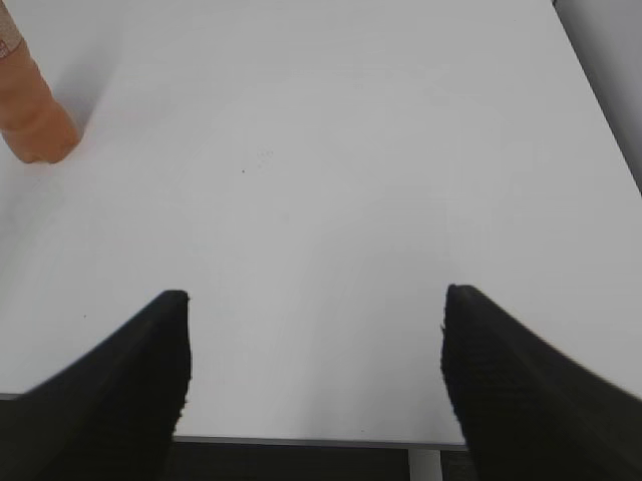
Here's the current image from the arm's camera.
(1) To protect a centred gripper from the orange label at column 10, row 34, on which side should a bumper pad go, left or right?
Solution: left
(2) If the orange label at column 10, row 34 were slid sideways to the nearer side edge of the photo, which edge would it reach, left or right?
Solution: left
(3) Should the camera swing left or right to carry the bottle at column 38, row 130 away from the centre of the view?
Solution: right
